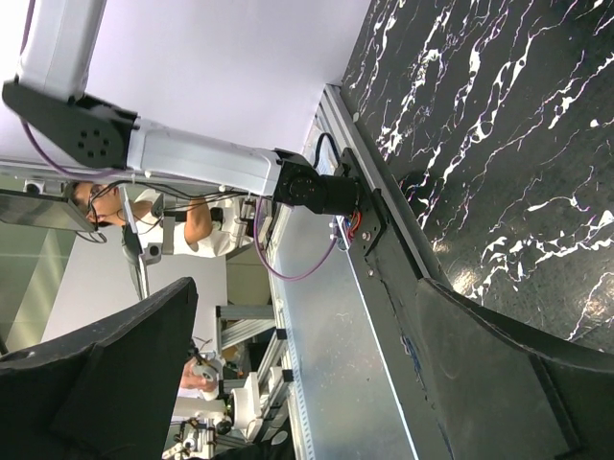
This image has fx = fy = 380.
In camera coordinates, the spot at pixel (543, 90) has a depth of 312 mm.
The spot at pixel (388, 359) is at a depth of 495 mm.
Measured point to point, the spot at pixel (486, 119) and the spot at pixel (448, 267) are 157 mm apart.
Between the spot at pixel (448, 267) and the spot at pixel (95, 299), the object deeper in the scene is the spot at pixel (95, 299).
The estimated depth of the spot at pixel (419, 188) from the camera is 464 mm.
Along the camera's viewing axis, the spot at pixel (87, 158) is 450 mm out.
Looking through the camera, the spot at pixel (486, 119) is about 368 mm away.
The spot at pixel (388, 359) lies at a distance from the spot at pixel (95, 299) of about 2280 mm.
